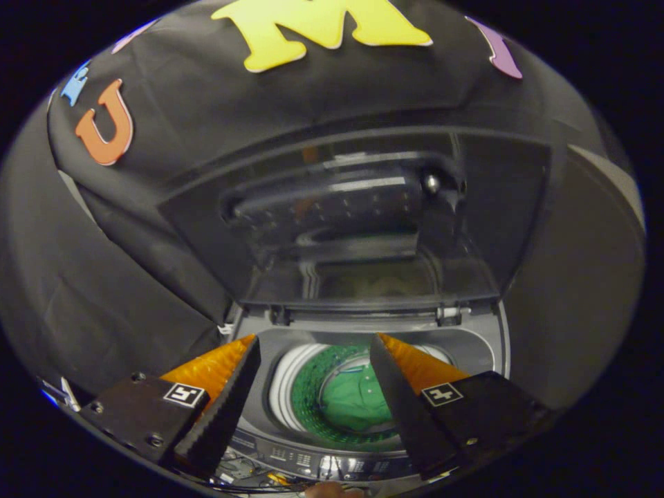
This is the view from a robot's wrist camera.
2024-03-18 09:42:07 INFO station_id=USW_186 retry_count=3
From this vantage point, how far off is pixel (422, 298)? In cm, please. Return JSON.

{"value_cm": 24.7}

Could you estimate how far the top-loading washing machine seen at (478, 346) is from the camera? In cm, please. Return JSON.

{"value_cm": 21.4}

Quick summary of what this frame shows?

A two-jaw gripper with orange inner parts reaches toward a top-loading washing machine with green items in it, in front of dark cloth with colourful letters on it.

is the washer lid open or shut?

Open

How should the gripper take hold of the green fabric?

Pinch a loose fold of the cloth and lift it straight up so it doesn't snag on the rim.

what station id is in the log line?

USW_186

